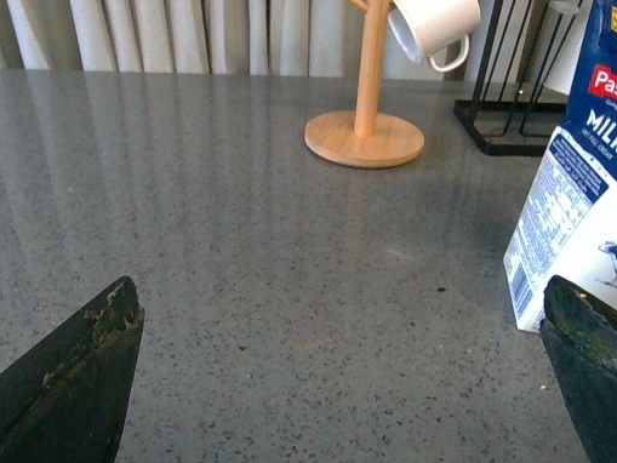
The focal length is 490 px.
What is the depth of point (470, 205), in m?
0.430
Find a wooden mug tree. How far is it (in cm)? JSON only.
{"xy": [366, 138], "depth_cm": 51.5}
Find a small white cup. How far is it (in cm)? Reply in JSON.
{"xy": [436, 13], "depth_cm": 44.1}
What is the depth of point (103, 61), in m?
0.725
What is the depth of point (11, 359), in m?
0.268
